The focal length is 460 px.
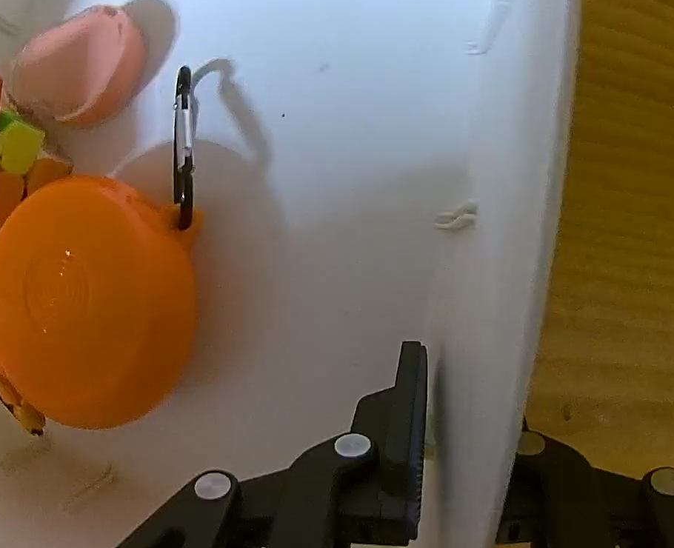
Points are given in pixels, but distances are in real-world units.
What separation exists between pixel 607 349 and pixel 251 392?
141 mm

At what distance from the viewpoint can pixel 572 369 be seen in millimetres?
164

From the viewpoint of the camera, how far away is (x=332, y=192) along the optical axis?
170 millimetres

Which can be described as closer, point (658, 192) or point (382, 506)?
point (382, 506)

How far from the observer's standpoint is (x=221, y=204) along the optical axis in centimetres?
17.6

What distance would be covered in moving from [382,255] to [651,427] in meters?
0.138

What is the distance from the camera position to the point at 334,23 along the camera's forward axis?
17.2cm

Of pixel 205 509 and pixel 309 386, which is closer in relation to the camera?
pixel 205 509

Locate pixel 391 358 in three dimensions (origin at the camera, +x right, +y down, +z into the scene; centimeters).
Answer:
(1.9, 3.1, 16.5)

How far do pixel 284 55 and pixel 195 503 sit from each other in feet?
0.537

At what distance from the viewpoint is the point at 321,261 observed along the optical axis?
0.562 ft

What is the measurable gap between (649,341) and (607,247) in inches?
1.77

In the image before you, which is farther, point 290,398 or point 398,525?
point 290,398

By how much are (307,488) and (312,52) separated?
0.522 feet

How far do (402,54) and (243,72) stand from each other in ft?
0.217

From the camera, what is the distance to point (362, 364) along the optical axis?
0.168 m

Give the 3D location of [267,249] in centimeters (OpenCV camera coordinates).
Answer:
(-2.6, -0.9, 17.4)

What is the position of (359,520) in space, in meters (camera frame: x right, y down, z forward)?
(0.002, 0.045, 0.077)

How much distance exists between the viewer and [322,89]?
0.172m

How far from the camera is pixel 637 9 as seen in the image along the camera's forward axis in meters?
0.154

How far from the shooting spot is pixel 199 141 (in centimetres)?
17.8
